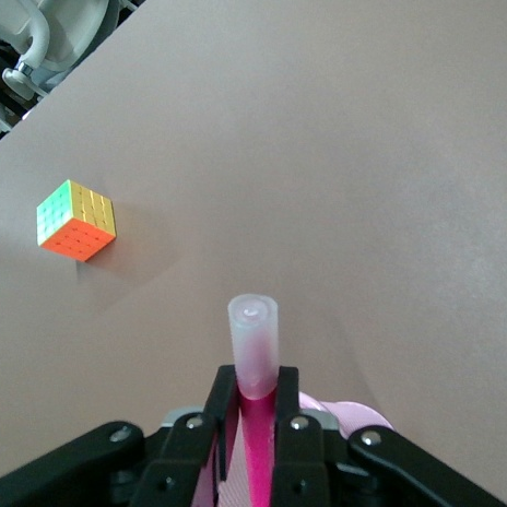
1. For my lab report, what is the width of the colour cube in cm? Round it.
about 9 centimetres
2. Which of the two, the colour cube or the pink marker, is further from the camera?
the colour cube
